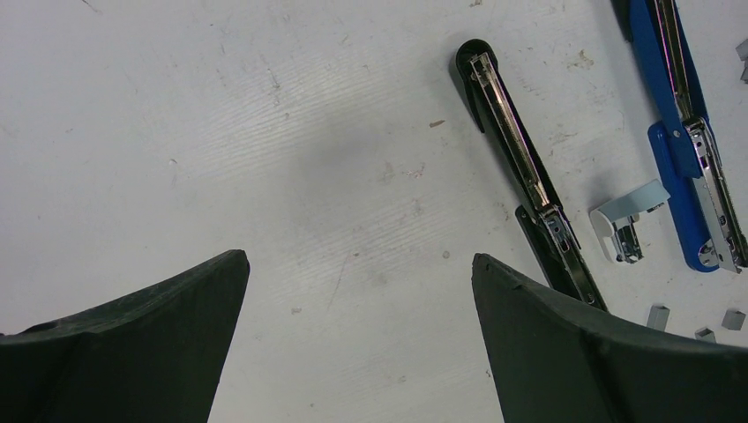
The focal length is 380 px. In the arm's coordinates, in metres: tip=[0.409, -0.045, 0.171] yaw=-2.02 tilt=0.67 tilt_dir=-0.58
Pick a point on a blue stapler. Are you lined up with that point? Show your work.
Blue stapler: pixel (681, 136)
Spot straight below the gripper: (346, 192)
Error right in the image ≈ 0.261 m
Error up in the image ≈ 0.046 m
Image right, in the arm's axes = (cos(yaw), sin(yaw)) = (cos(-2.02), sin(-2.02)) = (-0.434, -0.901)
Image up, in the arm's axes = (-sin(yaw), cos(yaw)) = (0.901, -0.434)
Move = error right × image right + error up × image up = 0.261 × (-0.434, -0.901) + 0.046 × (0.901, -0.434) = (-0.072, -0.255) m
Goal = tip + move = (0.409, -0.045) + (-0.072, -0.255) = (0.337, -0.300) m
Distance to move = √((-0.072)² + (-0.255)²) = 0.265 m
Lined up (within 0.02 m)? 0.265 ≥ 0.02, so no
